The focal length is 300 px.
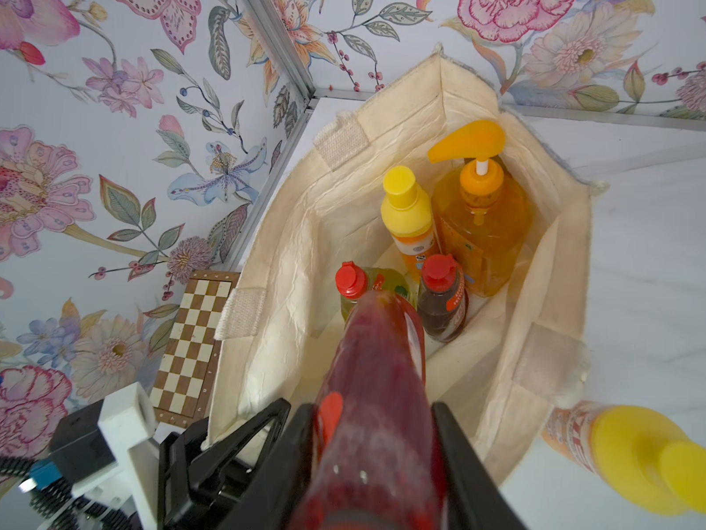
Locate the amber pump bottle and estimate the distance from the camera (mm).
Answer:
(484, 230), 263 mm

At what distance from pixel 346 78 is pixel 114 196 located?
481 mm

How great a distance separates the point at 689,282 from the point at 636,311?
0.230 ft

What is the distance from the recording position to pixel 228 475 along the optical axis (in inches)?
9.19

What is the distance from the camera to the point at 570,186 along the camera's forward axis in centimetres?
16.7

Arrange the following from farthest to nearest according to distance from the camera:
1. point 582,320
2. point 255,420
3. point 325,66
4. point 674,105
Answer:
1. point 325,66
2. point 674,105
3. point 255,420
4. point 582,320

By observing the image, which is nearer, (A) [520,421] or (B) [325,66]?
(A) [520,421]

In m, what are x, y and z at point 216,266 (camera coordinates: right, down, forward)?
(-0.289, 0.002, 0.653)

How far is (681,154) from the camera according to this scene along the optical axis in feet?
1.27

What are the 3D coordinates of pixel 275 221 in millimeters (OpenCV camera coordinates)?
(-65, -35, 254)

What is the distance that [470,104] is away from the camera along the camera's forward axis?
21.5 cm

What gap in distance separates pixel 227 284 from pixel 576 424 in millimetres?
515

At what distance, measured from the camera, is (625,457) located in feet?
0.56

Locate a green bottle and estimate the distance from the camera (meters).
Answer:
(351, 279), 0.275 meters

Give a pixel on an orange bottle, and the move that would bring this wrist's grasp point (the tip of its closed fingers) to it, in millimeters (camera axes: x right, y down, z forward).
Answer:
(407, 215), offset (44, -90, 170)

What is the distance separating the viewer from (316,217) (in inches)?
10.99

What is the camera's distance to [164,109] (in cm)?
48.3

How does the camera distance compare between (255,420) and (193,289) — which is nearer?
(255,420)

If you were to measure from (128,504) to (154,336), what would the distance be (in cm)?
42.0

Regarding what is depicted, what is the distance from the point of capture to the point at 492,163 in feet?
0.77
